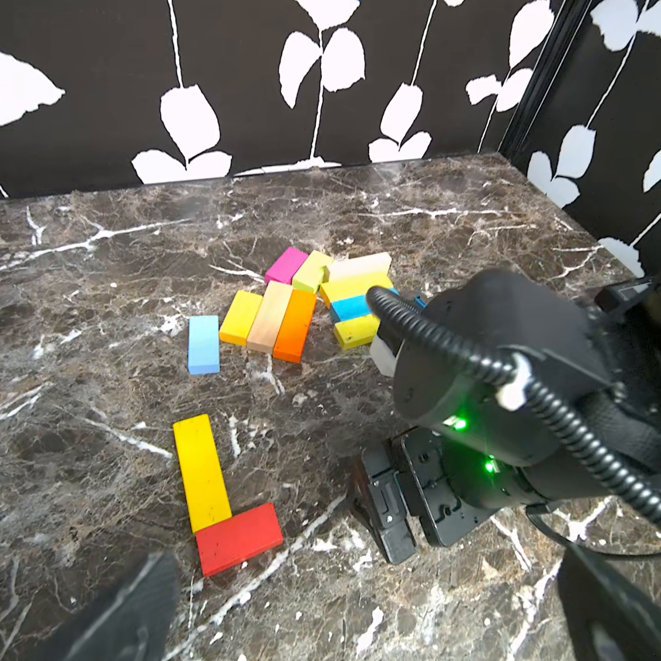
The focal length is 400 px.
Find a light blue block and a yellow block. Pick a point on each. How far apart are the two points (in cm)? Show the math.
Light blue block: pixel (201, 324), depth ≈ 41.3 cm
Yellow block: pixel (209, 507), depth ≈ 30.9 cm
Gap in the image plane ≈ 14.7 cm
Depth gap = 41.3 - 30.9 = 10.4 cm
Distance = √(gap in the image plane² + depth gap²) = √(14.7² + 10.4²) = 18.0 cm
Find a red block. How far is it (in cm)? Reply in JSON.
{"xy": [248, 534], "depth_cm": 30.3}
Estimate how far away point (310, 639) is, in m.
0.284
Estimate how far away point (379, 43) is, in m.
0.612
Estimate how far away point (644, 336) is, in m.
0.173
